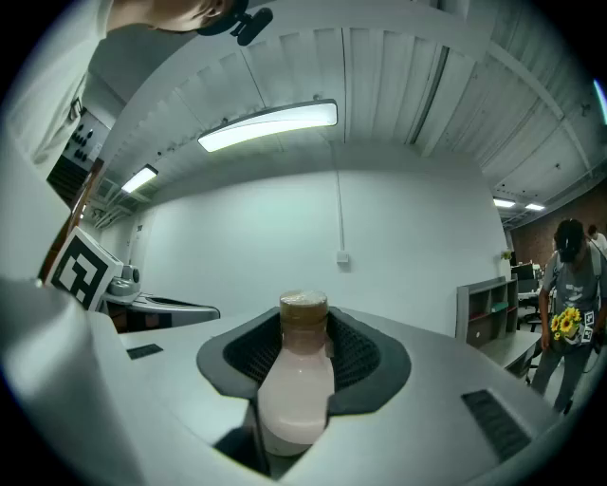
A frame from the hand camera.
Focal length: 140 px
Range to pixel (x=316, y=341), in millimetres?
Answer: 91mm
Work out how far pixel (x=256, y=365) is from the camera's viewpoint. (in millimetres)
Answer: 67mm
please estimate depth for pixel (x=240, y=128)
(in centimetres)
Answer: 94.2cm
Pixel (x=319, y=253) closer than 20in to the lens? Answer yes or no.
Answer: no
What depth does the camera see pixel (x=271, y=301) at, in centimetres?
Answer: 113.7cm
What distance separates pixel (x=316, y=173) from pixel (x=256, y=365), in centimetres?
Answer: 153.3cm
